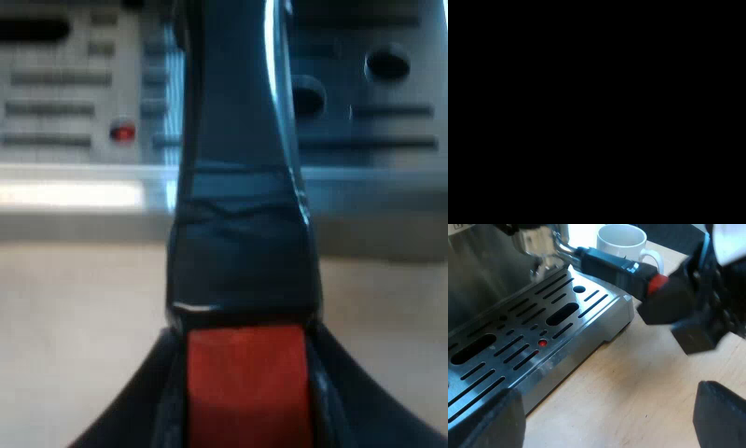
Prompt: Compare the depth of the espresso machine near (481, 271) and the white mug near (623, 240); which is closer to the camera? Reply in plain English.
Response: The espresso machine is in front.

Prompt: Less than 15 centimetres from the camera: is that where the pale wooden table near (634, 387) is? True or false?
Response: false

Prompt: So how far is the white mug near (623, 240) from the espresso machine near (481, 271)? Answer in centimetres. Reply in plain English.
Response: The distance is about 26.0 centimetres.

Prompt: Tell me if the drip tray near (602, 320) is farther away than the surface at (537, 256). True or false?
Response: true

